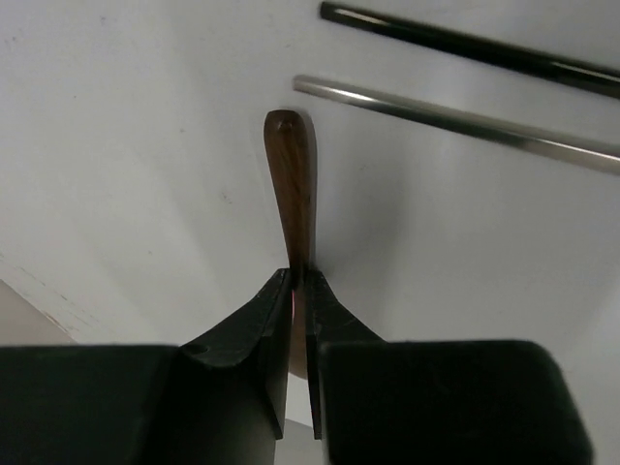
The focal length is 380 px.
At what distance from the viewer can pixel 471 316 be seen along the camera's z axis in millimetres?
135

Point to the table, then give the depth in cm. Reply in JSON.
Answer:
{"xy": [116, 145], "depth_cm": 13.9}

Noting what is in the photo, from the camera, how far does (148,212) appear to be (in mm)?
165

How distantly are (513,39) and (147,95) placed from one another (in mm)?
100

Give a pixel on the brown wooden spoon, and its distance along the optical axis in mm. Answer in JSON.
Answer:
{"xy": [293, 189], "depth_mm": 113}

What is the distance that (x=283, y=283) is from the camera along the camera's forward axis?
125 mm

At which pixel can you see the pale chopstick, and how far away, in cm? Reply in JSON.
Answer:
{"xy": [455, 121], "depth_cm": 8.6}

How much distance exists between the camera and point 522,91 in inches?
3.03

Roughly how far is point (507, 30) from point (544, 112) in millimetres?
19

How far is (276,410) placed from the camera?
0.092 meters

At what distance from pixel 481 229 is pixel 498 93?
40 millimetres

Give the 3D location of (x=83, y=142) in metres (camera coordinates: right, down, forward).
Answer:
(-0.089, -0.037, 0.145)

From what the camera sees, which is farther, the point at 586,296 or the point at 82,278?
the point at 82,278

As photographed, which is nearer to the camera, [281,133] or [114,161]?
[281,133]

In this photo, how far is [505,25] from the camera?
0.070 meters

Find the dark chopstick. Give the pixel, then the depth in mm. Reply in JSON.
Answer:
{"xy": [465, 44], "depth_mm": 74}

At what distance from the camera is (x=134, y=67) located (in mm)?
110

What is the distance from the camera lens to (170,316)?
0.817 ft

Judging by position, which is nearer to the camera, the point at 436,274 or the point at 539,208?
the point at 539,208

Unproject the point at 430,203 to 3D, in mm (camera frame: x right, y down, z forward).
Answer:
(33, -10, 106)

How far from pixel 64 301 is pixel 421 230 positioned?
1.057 ft
